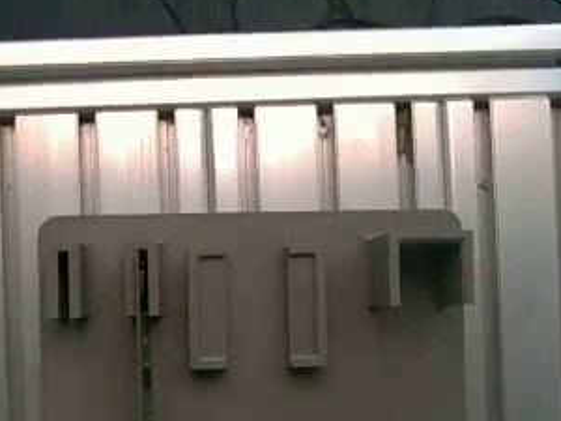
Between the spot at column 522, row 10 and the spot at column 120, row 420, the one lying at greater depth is the spot at column 522, row 10.
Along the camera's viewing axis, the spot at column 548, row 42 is 40 cm out.
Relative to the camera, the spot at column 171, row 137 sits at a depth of 38 cm.
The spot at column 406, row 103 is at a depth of 39 cm.
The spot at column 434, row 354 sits 36 cm from the camera.
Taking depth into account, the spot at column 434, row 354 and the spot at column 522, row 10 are 106 cm apart.
